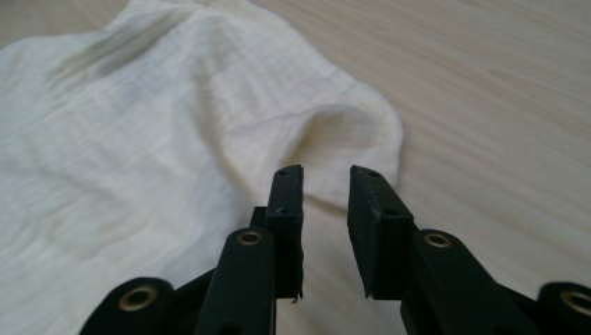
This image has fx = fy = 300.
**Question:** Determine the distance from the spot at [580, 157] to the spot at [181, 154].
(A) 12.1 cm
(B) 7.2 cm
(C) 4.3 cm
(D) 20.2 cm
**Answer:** (D)

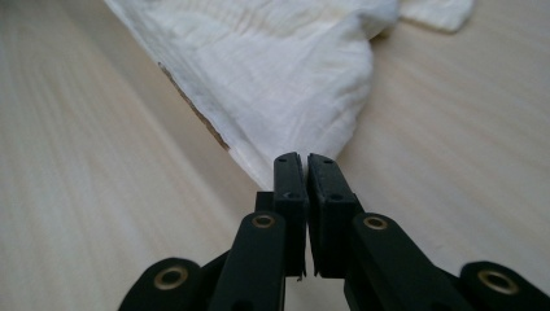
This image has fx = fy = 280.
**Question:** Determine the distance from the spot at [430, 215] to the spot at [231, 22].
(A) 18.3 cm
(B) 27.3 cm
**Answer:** (A)

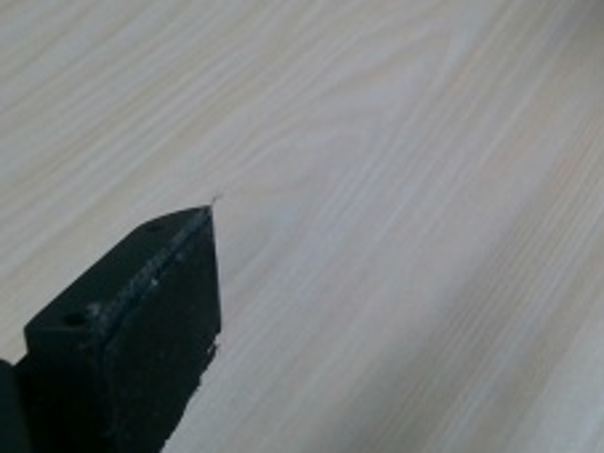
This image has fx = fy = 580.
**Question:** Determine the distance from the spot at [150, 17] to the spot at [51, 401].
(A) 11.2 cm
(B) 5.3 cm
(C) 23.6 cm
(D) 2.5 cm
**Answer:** (C)

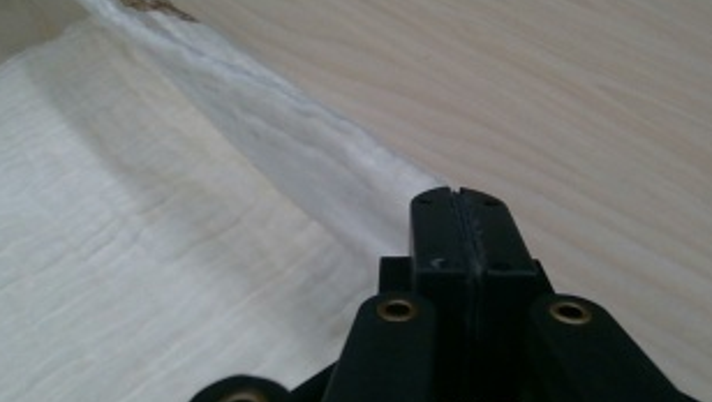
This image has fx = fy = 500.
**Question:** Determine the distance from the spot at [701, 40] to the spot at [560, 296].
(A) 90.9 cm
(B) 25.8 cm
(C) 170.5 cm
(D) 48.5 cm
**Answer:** (B)

